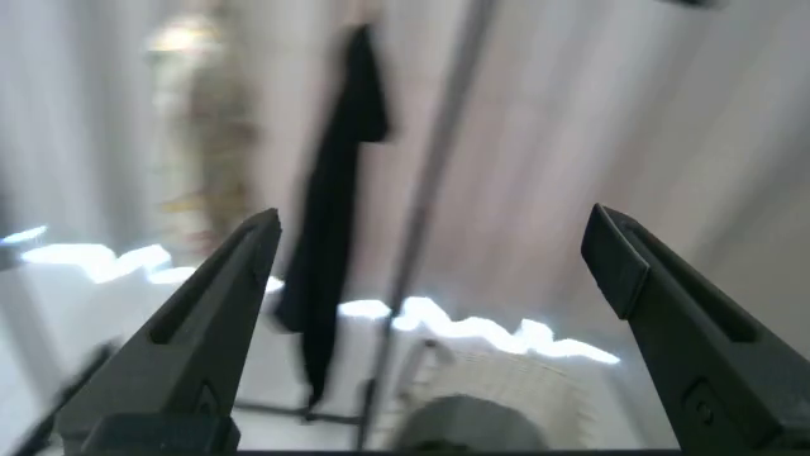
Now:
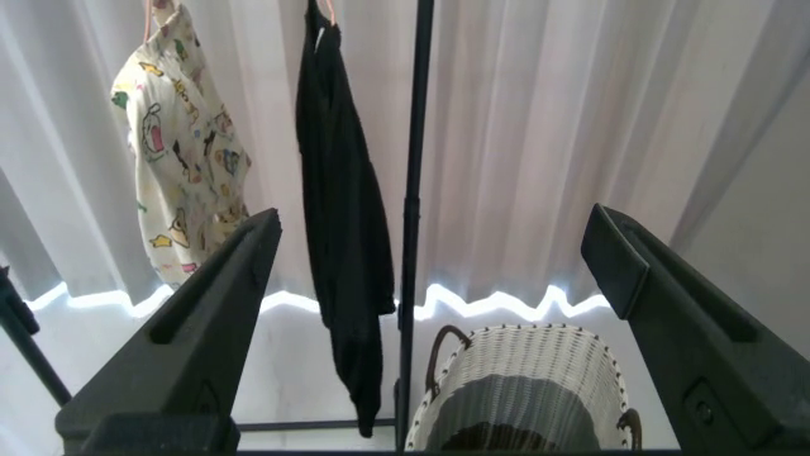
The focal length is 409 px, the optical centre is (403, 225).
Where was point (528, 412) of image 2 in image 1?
[492, 437]
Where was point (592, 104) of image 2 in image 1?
[607, 146]
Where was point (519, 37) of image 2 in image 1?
[549, 68]
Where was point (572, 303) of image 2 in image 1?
[554, 338]
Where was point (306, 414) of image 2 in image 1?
[271, 402]
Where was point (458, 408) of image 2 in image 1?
[427, 420]
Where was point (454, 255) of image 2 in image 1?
[445, 268]
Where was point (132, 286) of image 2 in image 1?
[118, 241]
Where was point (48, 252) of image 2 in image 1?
[36, 193]
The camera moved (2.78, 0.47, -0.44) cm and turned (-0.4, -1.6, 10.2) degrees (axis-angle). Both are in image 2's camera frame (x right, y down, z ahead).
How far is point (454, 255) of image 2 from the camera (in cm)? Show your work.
Same point in image 1: (445, 268)
Lens distortion: small
Corrected for the turn = (445, 268) rotated by (0.4, 1.6, -10.2) degrees = (463, 256)
Shift in x = 463 - 454 = 9 px, too small to triangulate
Depth: about 133.3 cm
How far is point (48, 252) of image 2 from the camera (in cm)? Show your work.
Same point in image 1: (36, 193)
Lens distortion: small
Corrected for the turn = (36, 193) rotated by (0.4, 1.6, -10.2) degrees = (56, 254)
Shift in x = 56 - 48 = 8 px, too small to triangulate
Depth: about 131.6 cm
